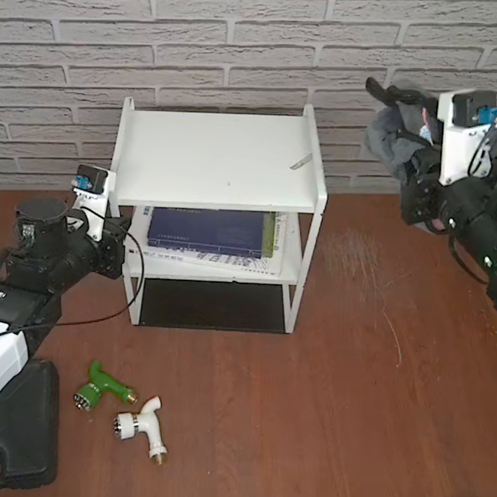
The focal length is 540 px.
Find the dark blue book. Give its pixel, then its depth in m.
(231, 232), 0.886 m
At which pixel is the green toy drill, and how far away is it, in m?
(88, 396), 0.886 m
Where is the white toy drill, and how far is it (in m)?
(145, 420), 0.872 m
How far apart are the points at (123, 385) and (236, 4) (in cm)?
68.6
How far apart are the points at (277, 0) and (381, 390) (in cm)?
69.6
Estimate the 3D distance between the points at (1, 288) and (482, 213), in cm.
50.2
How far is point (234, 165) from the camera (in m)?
0.784
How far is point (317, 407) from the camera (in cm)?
91.6
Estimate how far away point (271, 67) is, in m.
1.031
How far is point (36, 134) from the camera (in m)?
1.151
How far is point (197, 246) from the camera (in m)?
0.864
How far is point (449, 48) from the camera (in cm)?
99.6
